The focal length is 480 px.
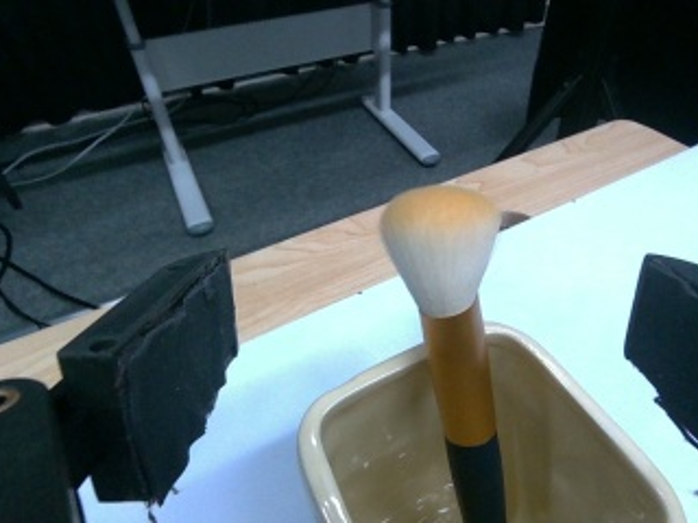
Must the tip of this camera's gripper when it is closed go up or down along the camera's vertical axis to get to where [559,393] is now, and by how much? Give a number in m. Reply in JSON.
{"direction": "down", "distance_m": 0.032}

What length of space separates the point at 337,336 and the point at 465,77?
6.578ft

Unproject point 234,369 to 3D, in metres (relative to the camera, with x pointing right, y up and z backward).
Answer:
(-0.066, -0.063, -0.282)

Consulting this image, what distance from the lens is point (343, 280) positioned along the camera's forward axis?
1.159 feet

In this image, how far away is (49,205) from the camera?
151.1cm

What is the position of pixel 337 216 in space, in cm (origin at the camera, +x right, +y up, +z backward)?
(-3.1, 13.1, -139.5)

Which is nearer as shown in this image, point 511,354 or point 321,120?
point 511,354

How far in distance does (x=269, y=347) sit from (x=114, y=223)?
1313mm

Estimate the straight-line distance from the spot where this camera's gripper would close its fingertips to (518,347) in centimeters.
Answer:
5.5

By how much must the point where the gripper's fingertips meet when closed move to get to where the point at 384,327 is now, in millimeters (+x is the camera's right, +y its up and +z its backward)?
(4, -34, -184)

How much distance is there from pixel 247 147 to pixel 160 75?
0.36 meters

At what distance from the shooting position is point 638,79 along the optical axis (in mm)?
1140

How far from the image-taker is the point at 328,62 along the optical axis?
2115 mm

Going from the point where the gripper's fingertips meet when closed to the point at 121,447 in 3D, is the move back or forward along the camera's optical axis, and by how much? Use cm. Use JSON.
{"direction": "back", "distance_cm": 4.5}

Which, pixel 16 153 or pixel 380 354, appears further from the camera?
pixel 16 153

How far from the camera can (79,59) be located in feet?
5.69

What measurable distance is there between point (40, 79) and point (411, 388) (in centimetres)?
203.1

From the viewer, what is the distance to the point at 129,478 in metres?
0.07

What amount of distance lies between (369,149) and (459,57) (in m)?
0.90

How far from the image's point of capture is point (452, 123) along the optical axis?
175.1 cm

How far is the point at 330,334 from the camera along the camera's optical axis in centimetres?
29.5

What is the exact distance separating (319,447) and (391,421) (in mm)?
36

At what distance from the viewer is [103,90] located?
6.020ft

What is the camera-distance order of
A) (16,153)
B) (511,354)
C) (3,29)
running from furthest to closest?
(16,153) → (3,29) → (511,354)

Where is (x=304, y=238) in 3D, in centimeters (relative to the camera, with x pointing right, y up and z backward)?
(-3.6, 1.9, -39.4)

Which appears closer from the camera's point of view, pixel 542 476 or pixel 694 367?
pixel 694 367

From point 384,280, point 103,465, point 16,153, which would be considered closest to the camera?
point 103,465
